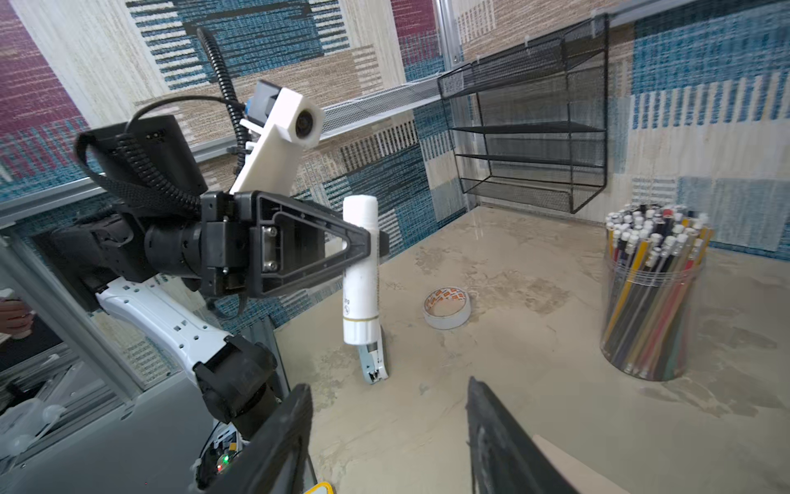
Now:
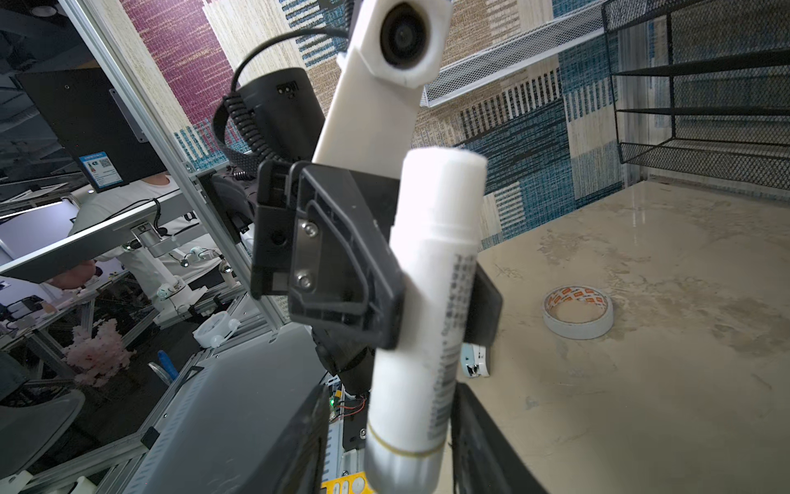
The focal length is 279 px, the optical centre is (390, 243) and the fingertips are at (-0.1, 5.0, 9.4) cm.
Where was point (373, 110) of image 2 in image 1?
[282, 159]
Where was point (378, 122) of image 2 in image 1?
[282, 165]
